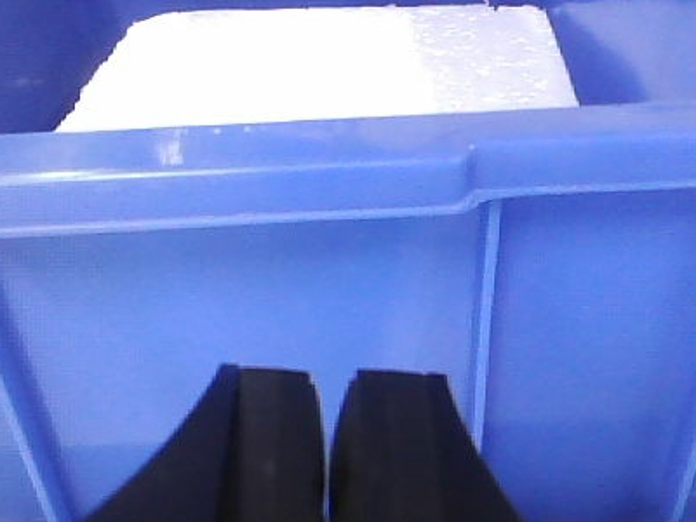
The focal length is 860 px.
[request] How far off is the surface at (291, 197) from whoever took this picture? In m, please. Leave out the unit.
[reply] 0.182
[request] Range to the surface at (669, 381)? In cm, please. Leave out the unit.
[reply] 25.6
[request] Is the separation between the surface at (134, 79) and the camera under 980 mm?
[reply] yes
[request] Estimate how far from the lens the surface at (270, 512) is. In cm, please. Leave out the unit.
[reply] 8.7
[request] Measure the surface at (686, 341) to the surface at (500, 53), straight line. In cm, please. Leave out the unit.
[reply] 23.9
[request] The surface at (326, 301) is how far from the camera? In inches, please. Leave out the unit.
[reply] 8.9
